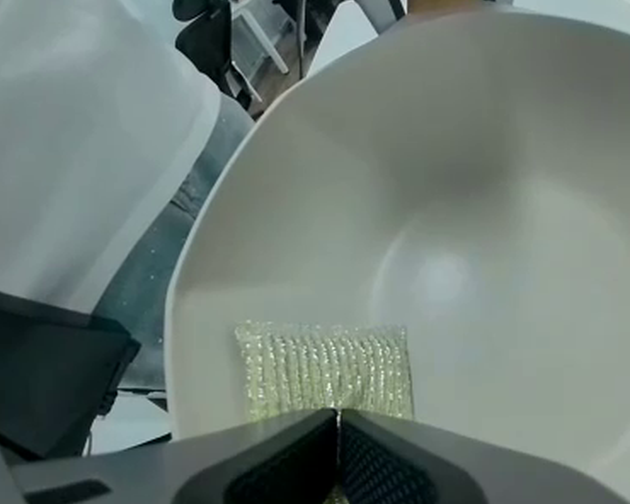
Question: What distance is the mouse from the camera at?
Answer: I can't see the mouse here.

Question: Which one is more distant from the lens: the spot at (305, 92) or the spot at (365, 472)?
Answer: the spot at (305, 92)

Question: Locate the yellow-green scrubber and estimate the distance from the camera (metres).
Answer: (320, 370), 0.118m

